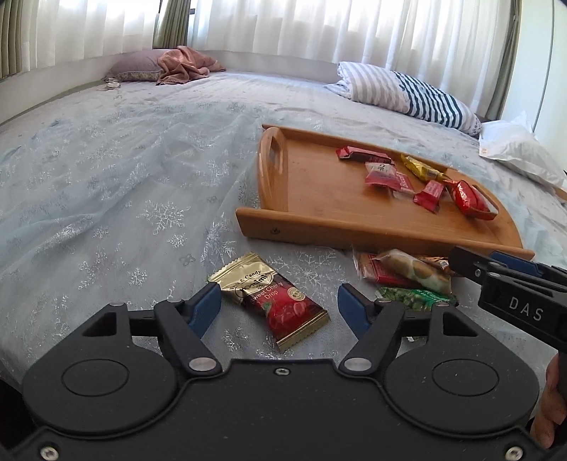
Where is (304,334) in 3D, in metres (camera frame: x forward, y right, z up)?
(0.144, 0.013, -0.065)

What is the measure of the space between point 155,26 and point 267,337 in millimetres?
1732

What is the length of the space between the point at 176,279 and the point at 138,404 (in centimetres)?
12.7

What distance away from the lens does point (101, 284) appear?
143mm

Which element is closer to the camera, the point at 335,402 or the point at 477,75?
the point at 335,402

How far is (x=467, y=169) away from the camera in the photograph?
46.6 centimetres

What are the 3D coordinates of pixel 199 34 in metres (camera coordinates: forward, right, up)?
(1.331, -0.540, 1.223)

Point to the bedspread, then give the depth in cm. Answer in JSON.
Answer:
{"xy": [106, 184], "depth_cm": 22.4}

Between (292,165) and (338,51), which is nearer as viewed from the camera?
(292,165)

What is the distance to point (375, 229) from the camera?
0.21 metres

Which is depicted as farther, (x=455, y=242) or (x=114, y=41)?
(x=114, y=41)

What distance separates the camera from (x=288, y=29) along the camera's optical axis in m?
1.32

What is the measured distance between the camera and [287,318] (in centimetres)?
14.3

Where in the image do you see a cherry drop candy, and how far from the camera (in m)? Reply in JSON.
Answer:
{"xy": [273, 298], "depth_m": 0.151}

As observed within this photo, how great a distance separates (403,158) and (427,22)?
5.282ft

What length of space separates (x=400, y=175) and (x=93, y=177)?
392mm

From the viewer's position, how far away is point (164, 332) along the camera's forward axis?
0.07 m

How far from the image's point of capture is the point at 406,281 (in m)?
0.18

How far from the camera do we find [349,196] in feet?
0.93
